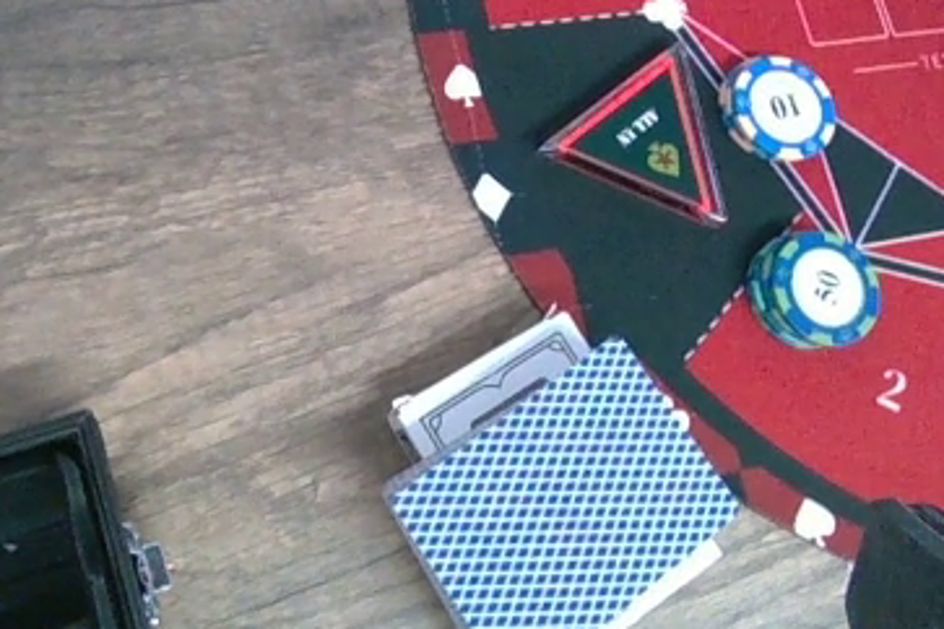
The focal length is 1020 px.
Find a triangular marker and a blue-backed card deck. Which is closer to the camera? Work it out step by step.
Triangular marker: at (641, 139), depth: about 36.3 cm
Blue-backed card deck: at (578, 508), depth: about 29.0 cm
Depths: 29.0 < 36.3
Closer to the camera: blue-backed card deck
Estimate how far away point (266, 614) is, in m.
0.303
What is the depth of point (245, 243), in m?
0.335
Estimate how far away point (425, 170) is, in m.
0.352
